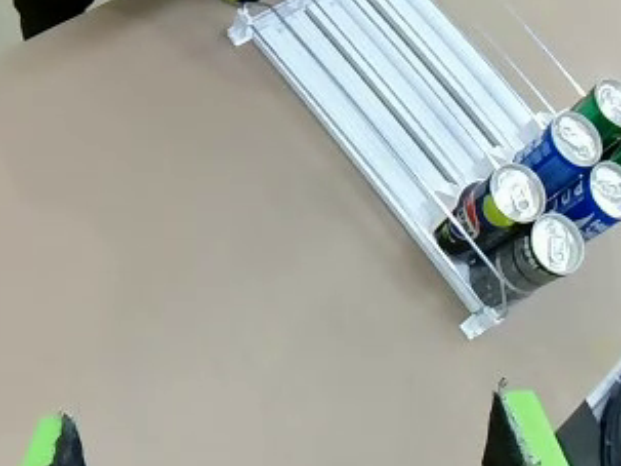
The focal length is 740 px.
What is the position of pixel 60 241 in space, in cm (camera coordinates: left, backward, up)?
(21.1, -60.3, -0.8)

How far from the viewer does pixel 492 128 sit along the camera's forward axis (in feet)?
2.493

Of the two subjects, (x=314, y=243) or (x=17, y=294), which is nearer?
(x=17, y=294)

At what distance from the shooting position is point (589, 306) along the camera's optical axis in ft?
2.386

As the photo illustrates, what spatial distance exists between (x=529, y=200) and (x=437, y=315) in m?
0.146

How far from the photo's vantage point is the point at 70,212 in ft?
2.013

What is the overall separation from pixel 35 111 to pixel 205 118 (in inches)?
6.21

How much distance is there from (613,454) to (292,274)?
0.481m

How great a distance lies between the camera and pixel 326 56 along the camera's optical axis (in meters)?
0.732

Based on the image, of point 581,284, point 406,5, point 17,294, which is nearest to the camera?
point 17,294

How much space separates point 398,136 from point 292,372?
0.840 feet

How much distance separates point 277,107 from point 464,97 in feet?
0.670

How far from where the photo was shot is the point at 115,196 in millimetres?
630

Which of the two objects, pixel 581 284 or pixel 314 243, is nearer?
pixel 314 243

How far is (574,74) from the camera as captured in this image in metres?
0.834

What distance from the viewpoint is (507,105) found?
2.554 ft

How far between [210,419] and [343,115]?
313 mm

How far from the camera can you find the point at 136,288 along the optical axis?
60.8 centimetres

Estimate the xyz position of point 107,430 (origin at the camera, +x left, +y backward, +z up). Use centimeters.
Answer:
(15.9, -56.3, -15.8)

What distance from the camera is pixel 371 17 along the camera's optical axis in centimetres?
76.8

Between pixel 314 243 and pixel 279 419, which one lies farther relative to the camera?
pixel 314 243

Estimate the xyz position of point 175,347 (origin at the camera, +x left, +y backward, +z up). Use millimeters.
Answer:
(110, -601, -95)

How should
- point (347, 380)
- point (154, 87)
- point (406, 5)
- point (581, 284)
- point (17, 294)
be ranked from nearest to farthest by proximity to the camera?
point (17, 294) < point (347, 380) < point (154, 87) < point (581, 284) < point (406, 5)
